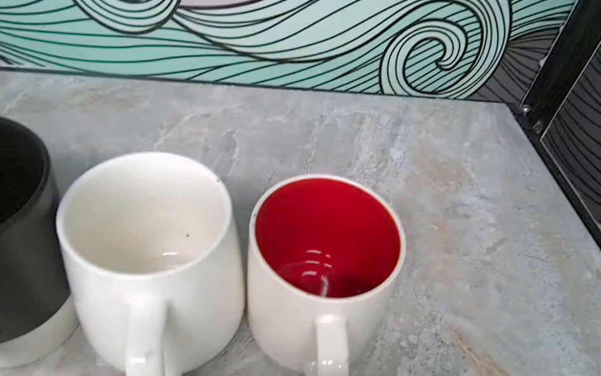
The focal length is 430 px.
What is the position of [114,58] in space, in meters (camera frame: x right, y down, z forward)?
(-0.194, -0.122, 0.484)

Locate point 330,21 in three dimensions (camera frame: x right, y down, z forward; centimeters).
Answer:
(3.4, -16.1, 49.3)

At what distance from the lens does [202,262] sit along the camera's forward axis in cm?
20.4

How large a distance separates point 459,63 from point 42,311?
49.5 centimetres

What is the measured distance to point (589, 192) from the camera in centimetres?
50.0

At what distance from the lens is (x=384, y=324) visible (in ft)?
0.946

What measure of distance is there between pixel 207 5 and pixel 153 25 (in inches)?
2.30

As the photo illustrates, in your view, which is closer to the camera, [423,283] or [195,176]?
[195,176]

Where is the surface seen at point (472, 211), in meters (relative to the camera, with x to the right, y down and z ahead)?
(0.156, 0.022, 0.385)

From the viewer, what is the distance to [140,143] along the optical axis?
38.7 cm

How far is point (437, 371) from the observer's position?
267 mm

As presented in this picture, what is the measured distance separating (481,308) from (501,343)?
2.8cm

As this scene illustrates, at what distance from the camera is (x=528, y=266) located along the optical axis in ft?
1.139

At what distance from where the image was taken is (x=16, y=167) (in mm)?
235

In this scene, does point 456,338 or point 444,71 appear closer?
point 456,338

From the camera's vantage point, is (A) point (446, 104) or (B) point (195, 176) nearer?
(B) point (195, 176)

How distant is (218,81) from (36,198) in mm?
334

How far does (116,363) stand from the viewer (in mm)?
221

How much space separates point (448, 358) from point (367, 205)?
11.5cm

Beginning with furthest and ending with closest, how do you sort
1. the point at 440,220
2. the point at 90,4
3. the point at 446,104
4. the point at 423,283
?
1. the point at 446,104
2. the point at 90,4
3. the point at 440,220
4. the point at 423,283

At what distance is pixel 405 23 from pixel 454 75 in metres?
0.092

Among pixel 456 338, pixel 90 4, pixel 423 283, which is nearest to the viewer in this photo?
pixel 456 338

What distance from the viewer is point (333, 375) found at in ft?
0.646
